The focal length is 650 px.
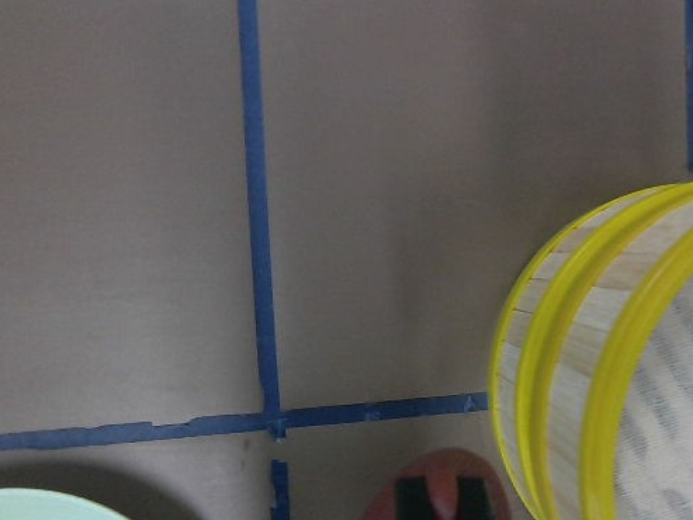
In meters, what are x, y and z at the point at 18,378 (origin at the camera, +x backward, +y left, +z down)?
(-0.349, 0.170, 0.062)

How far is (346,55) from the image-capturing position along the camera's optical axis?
36.0cm

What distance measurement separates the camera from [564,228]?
1.166ft

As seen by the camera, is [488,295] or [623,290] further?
[488,295]

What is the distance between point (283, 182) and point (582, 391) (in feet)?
0.641

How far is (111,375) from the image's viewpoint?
35.2cm

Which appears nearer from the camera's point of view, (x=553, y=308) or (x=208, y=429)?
(x=553, y=308)

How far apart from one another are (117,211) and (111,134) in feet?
0.132

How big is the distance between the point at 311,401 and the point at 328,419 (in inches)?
0.54

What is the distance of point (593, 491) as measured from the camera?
22.7 centimetres

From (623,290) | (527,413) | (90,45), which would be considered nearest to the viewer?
(623,290)

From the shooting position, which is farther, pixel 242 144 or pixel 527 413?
pixel 242 144

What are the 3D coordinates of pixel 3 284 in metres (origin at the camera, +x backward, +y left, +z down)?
(-0.350, 0.177, 0.013)

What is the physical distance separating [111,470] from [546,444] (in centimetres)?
23.0

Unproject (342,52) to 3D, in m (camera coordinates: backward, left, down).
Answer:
(-0.360, 0.002, -0.112)

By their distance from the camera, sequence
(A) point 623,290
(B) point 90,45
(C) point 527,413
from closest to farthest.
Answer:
(A) point 623,290
(C) point 527,413
(B) point 90,45

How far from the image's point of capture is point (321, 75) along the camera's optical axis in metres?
0.359

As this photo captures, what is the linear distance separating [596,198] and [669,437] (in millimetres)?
153

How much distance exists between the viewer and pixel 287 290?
0.358 m

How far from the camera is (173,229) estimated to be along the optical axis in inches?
13.97

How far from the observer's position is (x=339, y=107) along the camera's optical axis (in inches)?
14.17

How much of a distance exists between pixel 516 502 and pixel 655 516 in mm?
89

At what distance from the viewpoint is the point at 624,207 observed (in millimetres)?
305
